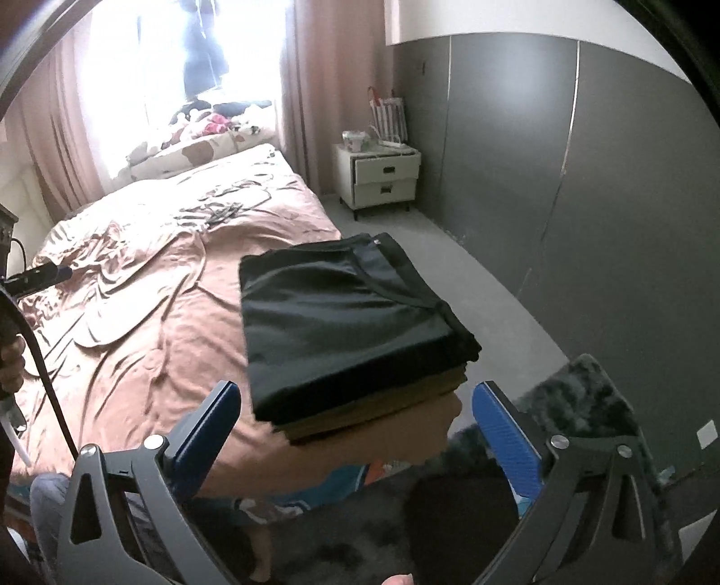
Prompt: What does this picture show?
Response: It shows a gripper's view of folded dark fabric at the end of a bed in a bedroom.

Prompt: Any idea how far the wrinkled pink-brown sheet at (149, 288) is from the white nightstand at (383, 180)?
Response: 1.567m

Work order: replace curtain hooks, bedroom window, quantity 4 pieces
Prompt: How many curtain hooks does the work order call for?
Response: The work order calls for 4 pieces.

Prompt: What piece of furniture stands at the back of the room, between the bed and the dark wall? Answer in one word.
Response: Nightstand

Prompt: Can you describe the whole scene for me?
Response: This is a bedroom with a bed covered in a wrinkled pinkish-brown sheet, and a stack of folded cloth with a black piece on top sits near the bed's end. A small white nightstand stands beyond the bed, next to a dark grey wall, and bright light comes through a window with pinkish curtains. Two gripper fingers with blue pads reach in from the bottom of the view.

